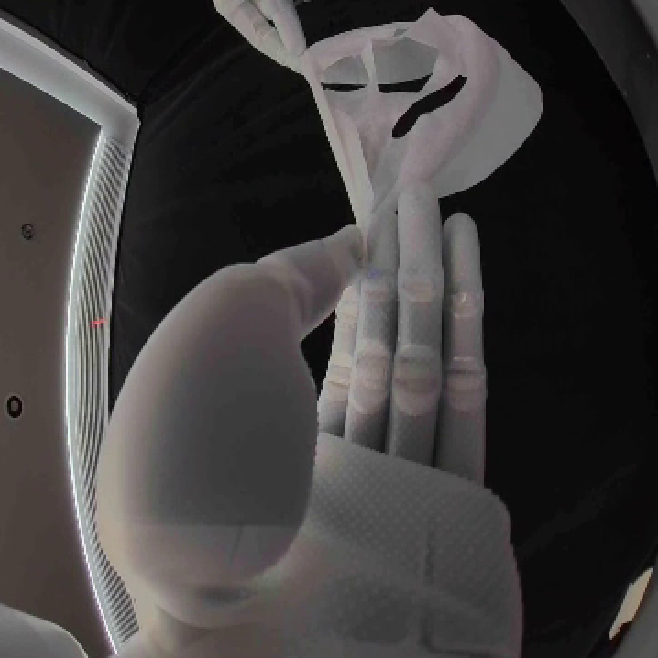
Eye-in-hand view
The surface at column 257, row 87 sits 68 cm from the camera.
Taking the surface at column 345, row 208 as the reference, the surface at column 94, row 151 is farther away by 22 cm.
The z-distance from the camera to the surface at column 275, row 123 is 64 cm.
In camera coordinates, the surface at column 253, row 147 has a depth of 67 cm.
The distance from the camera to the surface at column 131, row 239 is 95 cm.
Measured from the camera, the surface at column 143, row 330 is 86 cm away.
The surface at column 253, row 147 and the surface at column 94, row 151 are 102 cm apart.
